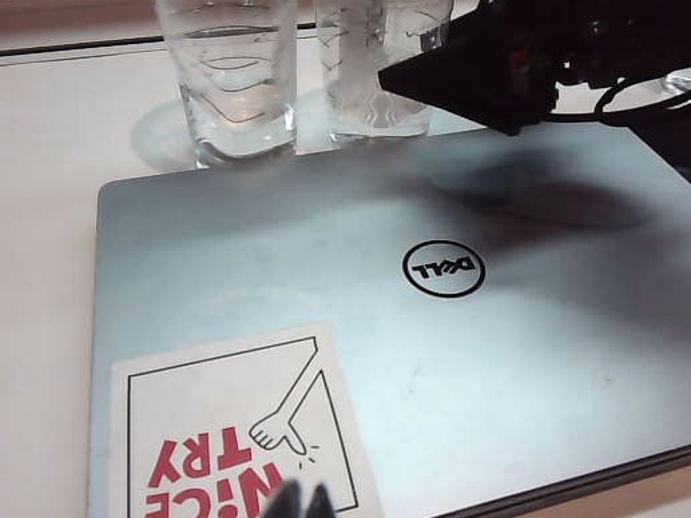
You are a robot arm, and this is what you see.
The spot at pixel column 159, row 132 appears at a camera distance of 16.5 in.
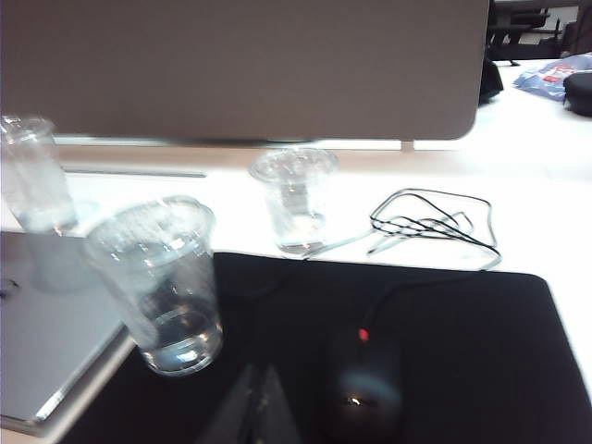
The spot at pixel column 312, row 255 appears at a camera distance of 18.6 in.
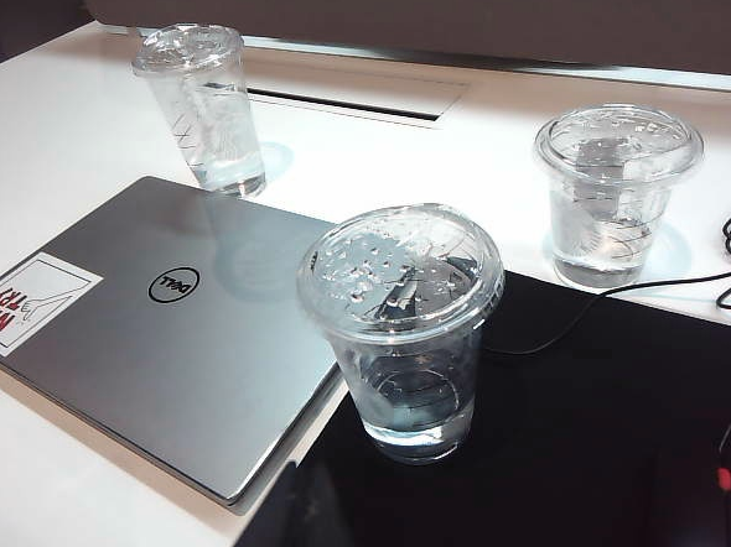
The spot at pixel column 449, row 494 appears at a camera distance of 11.9 in.
